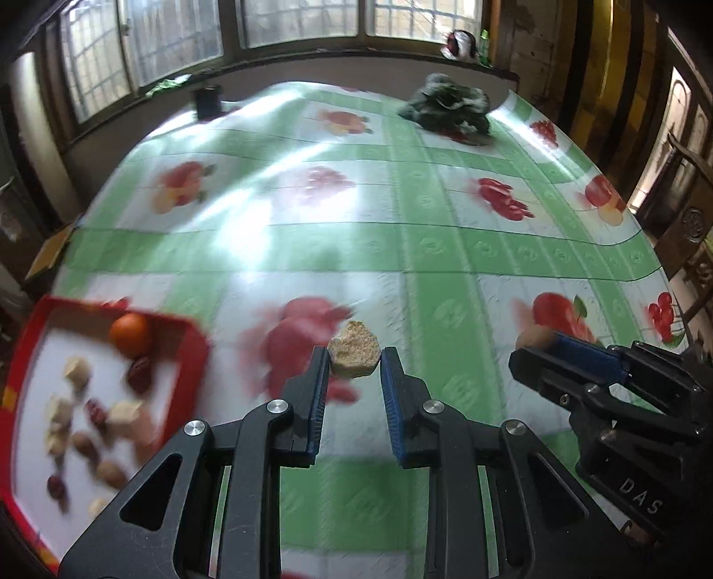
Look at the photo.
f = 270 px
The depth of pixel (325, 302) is 19.7 centimeters.
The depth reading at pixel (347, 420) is 14.5 centimeters.
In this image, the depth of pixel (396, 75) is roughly 94.3 centimeters.
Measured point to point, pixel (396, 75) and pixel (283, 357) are 129.1 centimeters apart.
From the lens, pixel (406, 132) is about 40.3 centimeters away.
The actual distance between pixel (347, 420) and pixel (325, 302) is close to 8.5 centimeters.
